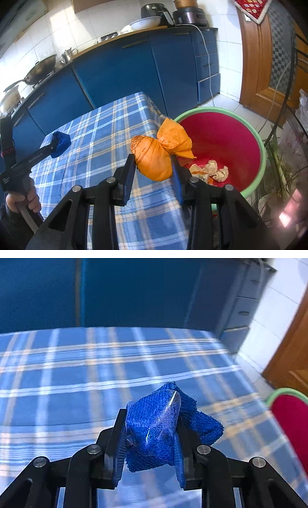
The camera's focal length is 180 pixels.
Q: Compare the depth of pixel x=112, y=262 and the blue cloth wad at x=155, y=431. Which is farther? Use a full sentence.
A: Given pixel x=112, y=262 and the blue cloth wad at x=155, y=431, the farther one from the lens is pixel x=112, y=262.
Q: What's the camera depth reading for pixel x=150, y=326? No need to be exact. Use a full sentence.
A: Pixel x=150, y=326 lies at roughly 0.68 m from the camera.
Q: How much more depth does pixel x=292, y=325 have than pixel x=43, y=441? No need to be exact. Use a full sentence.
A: The additional distance from the camera to pixel x=292, y=325, beyond pixel x=43, y=441, is 0.76 m.
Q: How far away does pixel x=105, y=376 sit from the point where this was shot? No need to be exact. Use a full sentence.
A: In this image, the depth of pixel x=105, y=376 is roughly 0.24 m.
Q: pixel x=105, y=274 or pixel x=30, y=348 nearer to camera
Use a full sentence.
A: Comparing pixel x=105, y=274 with pixel x=30, y=348, the nearer to the camera is pixel x=30, y=348.
